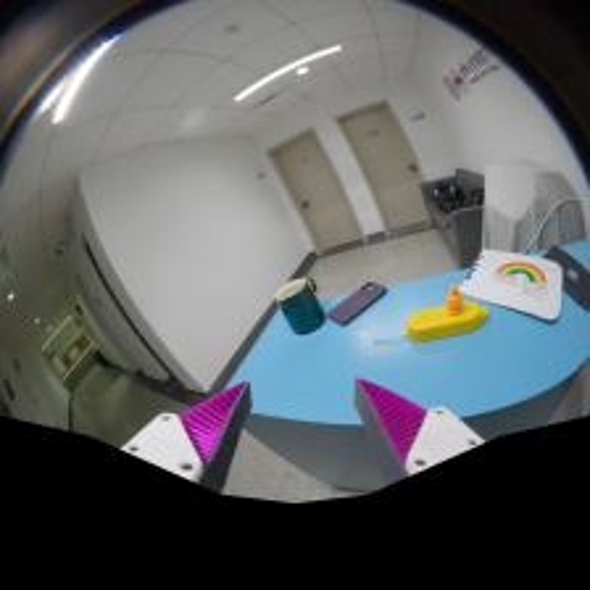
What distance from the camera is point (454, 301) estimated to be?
340mm

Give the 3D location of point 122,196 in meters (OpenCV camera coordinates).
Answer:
(-1.540, -0.873, 1.457)

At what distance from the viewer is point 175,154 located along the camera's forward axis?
200.4cm

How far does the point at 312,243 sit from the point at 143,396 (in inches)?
138.96

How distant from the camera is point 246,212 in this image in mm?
2894

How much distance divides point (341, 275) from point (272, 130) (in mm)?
2651

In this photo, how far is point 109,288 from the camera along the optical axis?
5.170 feet

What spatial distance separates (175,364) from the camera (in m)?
1.773

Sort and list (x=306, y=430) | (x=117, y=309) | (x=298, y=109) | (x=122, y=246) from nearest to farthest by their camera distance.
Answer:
1. (x=306, y=430)
2. (x=122, y=246)
3. (x=117, y=309)
4. (x=298, y=109)

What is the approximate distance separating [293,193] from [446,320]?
378.5 centimetres

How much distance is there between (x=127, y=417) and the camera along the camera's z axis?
191.4cm

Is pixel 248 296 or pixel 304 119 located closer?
pixel 248 296

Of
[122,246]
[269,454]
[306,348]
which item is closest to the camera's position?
[306,348]

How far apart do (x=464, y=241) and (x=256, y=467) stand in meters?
2.089

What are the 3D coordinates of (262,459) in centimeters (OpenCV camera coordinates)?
(-19.7, 97.3, 108.7)

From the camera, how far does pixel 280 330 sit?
0.663m

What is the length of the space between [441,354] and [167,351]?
193.8 centimetres

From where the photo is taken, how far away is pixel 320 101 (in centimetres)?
257.6

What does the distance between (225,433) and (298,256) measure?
12.320 ft

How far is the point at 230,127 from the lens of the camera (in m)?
2.502

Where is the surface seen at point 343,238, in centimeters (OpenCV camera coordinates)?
(82.3, -95.7, 380.8)

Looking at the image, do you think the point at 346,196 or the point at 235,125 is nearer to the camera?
the point at 235,125
